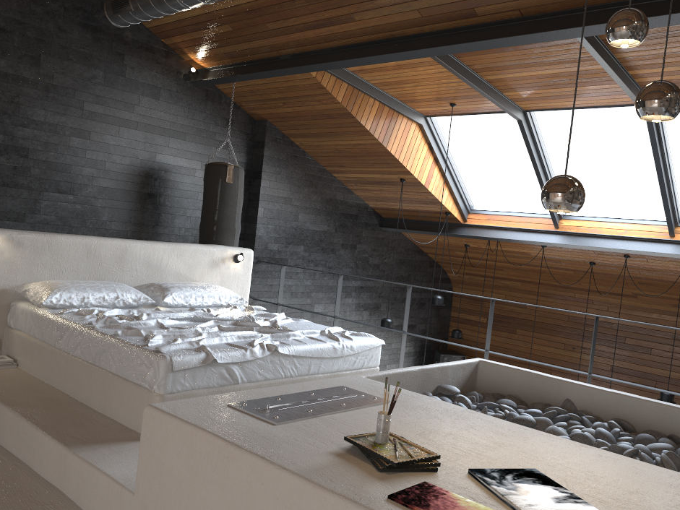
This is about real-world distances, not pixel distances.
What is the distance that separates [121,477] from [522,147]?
6062mm

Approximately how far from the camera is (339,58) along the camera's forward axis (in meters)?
5.74

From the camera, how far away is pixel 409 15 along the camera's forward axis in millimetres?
4997

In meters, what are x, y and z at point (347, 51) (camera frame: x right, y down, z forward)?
(0.07, -1.81, 5.71)

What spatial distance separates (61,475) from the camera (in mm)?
2991

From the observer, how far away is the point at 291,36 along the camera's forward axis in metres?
5.88

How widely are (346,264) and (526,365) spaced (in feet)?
11.7

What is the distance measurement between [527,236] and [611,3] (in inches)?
166

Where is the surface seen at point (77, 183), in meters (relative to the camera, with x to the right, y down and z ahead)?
(-2.58, -0.70, 6.31)

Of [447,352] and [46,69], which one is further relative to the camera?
[447,352]

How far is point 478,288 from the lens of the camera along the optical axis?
1089cm

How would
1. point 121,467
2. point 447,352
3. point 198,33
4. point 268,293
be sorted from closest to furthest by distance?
1. point 121,467
2. point 198,33
3. point 268,293
4. point 447,352

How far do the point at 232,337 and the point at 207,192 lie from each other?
3.23 metres

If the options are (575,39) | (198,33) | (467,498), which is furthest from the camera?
(198,33)

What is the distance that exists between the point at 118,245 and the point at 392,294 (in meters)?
5.61

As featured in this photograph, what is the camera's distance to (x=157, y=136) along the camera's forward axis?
22.7ft

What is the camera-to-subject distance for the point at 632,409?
12.1 feet

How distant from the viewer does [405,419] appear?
2.71 metres

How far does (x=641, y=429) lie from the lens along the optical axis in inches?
144

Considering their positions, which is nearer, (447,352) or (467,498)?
(467,498)

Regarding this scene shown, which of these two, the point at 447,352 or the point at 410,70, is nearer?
the point at 410,70

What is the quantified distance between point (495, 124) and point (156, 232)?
403 cm

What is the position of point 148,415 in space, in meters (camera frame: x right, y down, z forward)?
(-0.76, 0.64, 2.52)
